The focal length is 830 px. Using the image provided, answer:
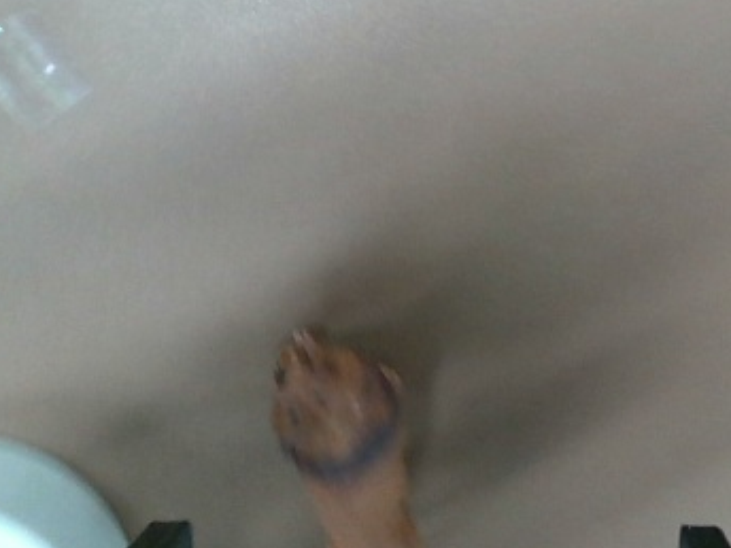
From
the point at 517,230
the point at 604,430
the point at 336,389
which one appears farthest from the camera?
the point at 604,430

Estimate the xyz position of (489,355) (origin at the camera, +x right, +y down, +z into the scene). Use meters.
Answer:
(0.044, 0.029, 0.289)

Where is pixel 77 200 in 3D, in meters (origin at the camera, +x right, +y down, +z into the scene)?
(-0.088, -0.023, 0.269)

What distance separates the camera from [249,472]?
298 millimetres

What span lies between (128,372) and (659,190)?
18.8 cm

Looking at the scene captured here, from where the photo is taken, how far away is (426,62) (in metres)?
0.26

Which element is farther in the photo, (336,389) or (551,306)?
(551,306)

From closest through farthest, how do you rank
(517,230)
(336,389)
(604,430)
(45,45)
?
(336,389) < (45,45) < (517,230) < (604,430)

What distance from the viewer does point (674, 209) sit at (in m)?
0.28

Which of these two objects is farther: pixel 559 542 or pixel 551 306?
pixel 559 542

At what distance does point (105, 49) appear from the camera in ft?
0.84

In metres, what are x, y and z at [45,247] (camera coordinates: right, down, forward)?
(-0.098, -0.009, 0.273)

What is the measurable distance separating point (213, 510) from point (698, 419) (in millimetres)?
179

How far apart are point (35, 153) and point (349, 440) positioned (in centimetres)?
13.1

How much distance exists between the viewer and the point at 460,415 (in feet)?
0.97

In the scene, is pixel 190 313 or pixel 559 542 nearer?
pixel 190 313

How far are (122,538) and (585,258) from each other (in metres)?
0.18

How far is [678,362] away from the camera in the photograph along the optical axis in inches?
11.49

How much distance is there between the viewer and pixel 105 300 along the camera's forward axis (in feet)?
0.92

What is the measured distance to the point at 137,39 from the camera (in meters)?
0.26

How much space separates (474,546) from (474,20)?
0.19 m

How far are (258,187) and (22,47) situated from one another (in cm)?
7.8

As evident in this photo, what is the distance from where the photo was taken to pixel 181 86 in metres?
0.26
